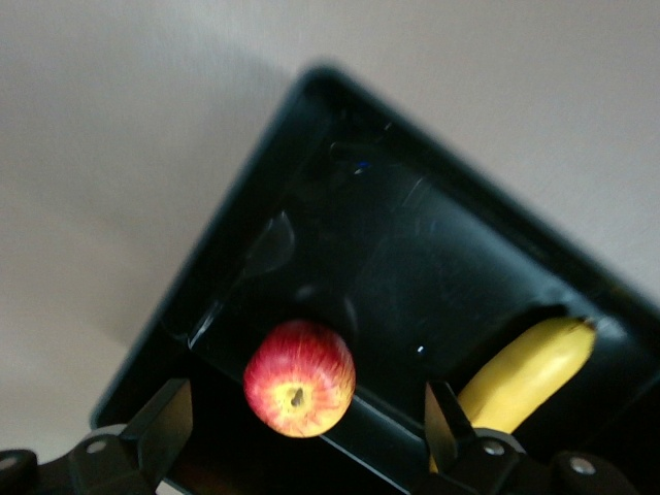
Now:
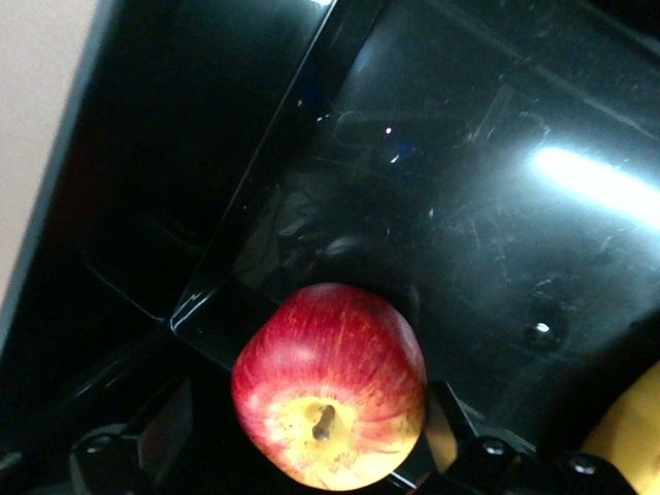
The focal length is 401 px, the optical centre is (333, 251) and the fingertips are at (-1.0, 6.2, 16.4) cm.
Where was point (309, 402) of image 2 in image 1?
[288, 387]
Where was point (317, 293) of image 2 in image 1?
[286, 326]
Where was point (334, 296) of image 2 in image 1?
[297, 328]
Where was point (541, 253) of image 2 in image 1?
[418, 305]
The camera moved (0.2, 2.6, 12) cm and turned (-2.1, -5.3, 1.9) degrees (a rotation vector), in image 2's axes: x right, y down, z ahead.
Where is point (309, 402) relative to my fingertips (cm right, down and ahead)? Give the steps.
In image 1: (288, 387)
Lens distortion: small
Corrected for the turn = (288, 387) rotated by (2.1, 5.3, -1.9) degrees = (330, 371)
Shift in y = 371 - 402 = -31 px
Pixels from centre = 371 - 251 = 120 px
Depth = (focal length * move down - pixels from centre * move ahead) / shift = (401 * 2.6 - 120 * 12) / (-31) = (1042.6 - 1440) / (-31) = -397.4 / (-31) = 12.8 cm
Right of the camera = (x - centre x) * depth / focal length = (309 - 333) * 12.8 / 401 = -0.8 cm
Down from the camera = (y - centre y) * depth / focal length = (402 - 251) * 12.8 / 401 = 4.8 cm
Offset = (right, down, depth) - fingertips = (-0.8, 4.8, 12.8) - (-1.0, 6.2, 16.4) = (0.2, -1.4, -3.6) cm
Between the fingers? maybe
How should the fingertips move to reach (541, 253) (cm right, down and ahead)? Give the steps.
In image 1: (418, 305)
Lens distortion: small
Corrected for the turn = (418, 305) rotated by (2.1, 5.3, -1.9) degrees = (459, 288)
Shift in x = 459 - 541 = -82 px
Pixels from centre = 459 - 333 = 126 px
Depth = (focal length * move right - pixels from centre * move ahead) / shift = (401 * 0.2 - 126 * 12) / (-82) = (80.2 - 1512) / (-82) = -1431.8 / (-82) = 17.5 cm
Right of the camera = (x - centre x) * depth / focal length = (541 - 333) * 17.5 / 401 = 9.1 cm
Down from the camera = (y - centre y) * depth / focal length = (253 - 251) * 17.5 / 401 = 0.1 cm
Offset = (right, down, depth) - fingertips = (9.1, 0.1, 17.5) - (-1.0, 6.2, 16.4) = (10.1, -6.1, 1.1) cm
Between the fingers? no
